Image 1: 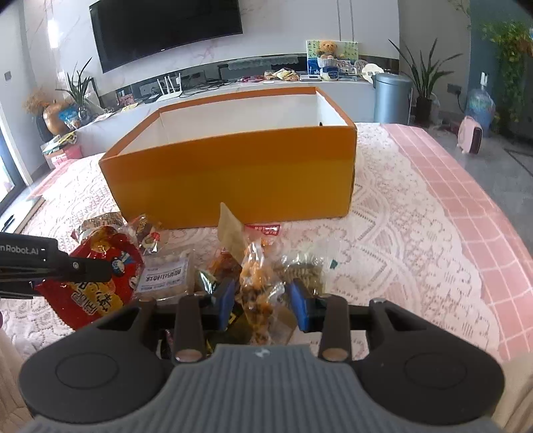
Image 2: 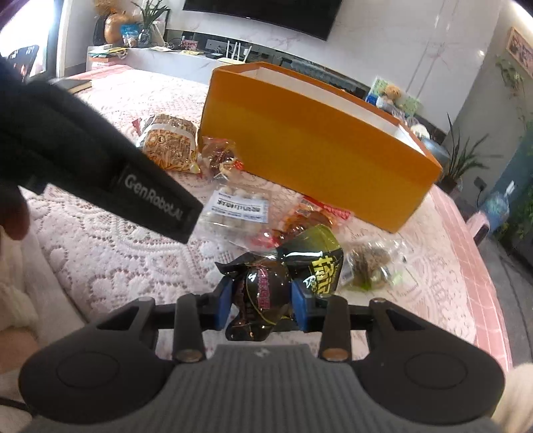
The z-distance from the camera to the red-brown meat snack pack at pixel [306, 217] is 263 mm.
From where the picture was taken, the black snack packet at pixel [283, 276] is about 137 mm away.
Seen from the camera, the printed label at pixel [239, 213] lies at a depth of 211 mm.
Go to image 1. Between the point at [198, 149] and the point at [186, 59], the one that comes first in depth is the point at [198, 149].
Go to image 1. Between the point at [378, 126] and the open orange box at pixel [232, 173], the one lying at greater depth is the point at [378, 126].
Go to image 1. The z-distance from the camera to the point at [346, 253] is 256 mm.
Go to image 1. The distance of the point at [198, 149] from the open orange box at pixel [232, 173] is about 44 mm.
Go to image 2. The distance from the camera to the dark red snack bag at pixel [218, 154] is 258 mm.
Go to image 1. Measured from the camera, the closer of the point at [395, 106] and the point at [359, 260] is the point at [359, 260].
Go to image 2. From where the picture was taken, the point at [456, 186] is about 1574 mm away.
